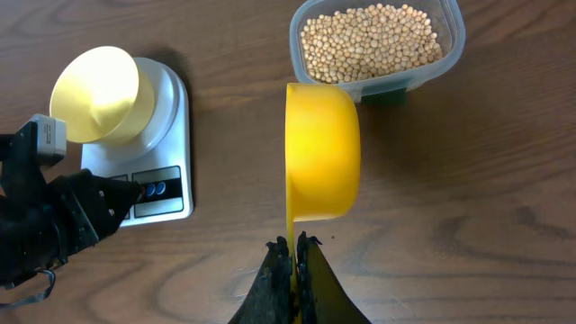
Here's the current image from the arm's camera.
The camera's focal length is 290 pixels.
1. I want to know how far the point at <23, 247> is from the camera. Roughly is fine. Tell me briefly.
I'd estimate 217 mm.
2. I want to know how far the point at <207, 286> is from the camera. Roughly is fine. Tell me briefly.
I'd estimate 327 mm.
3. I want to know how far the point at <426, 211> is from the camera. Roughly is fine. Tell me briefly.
I'd estimate 296 mm.
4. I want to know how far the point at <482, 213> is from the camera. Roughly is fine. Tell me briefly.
I'd estimate 285 mm.
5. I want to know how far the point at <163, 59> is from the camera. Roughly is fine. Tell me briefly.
I'd estimate 423 mm.
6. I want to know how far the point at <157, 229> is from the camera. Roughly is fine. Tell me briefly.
I'd estimate 358 mm.
